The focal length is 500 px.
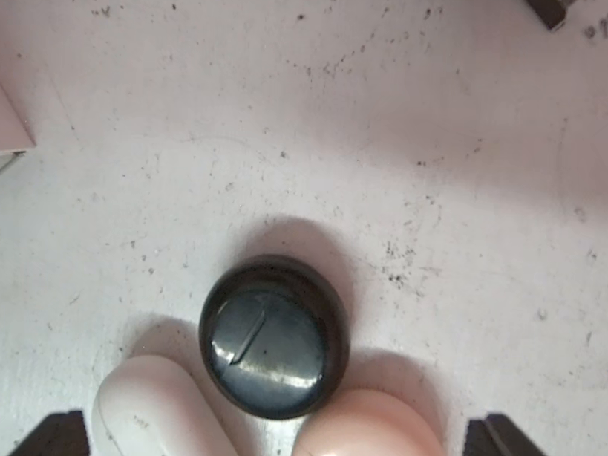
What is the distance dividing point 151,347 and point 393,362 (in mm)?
89

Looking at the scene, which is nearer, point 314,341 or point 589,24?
point 589,24

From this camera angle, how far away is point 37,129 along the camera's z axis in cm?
18.4

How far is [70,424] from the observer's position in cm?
9.4

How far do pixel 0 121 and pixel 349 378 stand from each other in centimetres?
15.1

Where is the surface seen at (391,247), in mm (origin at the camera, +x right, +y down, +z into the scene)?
(28, 5, 166)

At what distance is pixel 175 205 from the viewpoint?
0.178 metres

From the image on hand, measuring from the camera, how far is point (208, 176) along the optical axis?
17.4 centimetres

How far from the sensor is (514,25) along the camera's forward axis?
145 mm

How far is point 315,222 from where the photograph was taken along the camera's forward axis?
17.0cm

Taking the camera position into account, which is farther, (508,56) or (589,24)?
(508,56)

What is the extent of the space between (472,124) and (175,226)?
10.6 centimetres

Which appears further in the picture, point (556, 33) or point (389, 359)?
point (389, 359)

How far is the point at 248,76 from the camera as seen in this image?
0.163 meters

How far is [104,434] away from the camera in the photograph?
0.585 feet

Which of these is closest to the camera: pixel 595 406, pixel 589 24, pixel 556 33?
pixel 589 24

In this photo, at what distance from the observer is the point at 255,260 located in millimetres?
164

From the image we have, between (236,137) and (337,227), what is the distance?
45mm

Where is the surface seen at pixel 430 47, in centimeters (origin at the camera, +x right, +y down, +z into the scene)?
(3.9, -5.2, 15.1)

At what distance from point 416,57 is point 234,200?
2.95 inches

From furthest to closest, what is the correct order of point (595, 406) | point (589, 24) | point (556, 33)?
point (595, 406) > point (556, 33) > point (589, 24)

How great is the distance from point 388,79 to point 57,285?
144 millimetres

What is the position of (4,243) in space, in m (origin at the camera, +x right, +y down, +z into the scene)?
(-0.120, 0.005, 0.197)
